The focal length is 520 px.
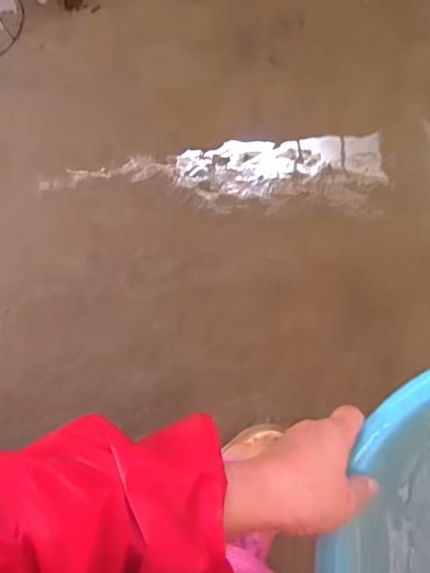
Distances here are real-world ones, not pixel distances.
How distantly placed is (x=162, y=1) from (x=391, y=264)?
1.018m

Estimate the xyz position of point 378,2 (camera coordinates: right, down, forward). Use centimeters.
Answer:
(47.3, -82.7, 144.2)

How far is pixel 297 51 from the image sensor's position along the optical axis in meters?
1.415

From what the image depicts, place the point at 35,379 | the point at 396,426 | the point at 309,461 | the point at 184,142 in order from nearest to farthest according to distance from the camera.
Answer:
1. the point at 309,461
2. the point at 396,426
3. the point at 35,379
4. the point at 184,142

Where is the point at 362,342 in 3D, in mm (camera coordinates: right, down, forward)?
(324, 113, 1229)

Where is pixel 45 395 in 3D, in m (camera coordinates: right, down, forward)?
(-0.402, 0.245, 1.261)

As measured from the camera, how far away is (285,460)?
0.381m

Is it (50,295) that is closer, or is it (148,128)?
(50,295)

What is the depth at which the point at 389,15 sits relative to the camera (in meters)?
1.431

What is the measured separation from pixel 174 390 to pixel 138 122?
0.715 m

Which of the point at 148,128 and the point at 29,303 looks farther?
the point at 148,128

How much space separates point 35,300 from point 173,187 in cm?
44.2

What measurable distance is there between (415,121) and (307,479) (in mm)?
1255

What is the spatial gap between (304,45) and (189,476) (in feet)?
4.490

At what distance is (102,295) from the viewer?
1.273 meters

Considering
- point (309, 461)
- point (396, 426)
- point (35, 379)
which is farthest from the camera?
point (35, 379)

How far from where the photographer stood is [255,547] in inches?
26.01

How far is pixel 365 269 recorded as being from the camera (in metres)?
1.242

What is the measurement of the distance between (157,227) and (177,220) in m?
0.052

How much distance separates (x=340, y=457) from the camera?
38.9 cm

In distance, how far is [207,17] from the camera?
147.2 cm

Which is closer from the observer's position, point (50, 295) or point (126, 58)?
point (50, 295)

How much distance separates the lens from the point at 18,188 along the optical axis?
51.92 inches
